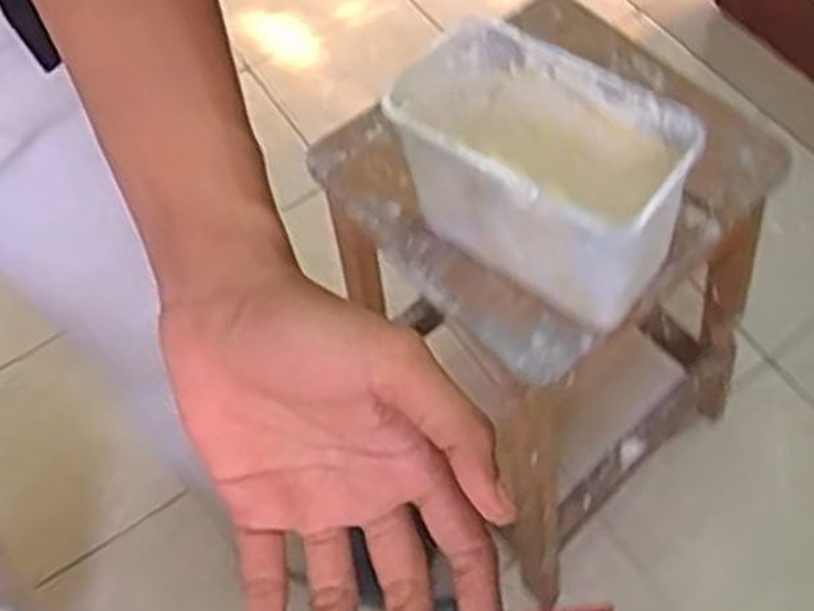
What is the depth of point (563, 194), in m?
0.605
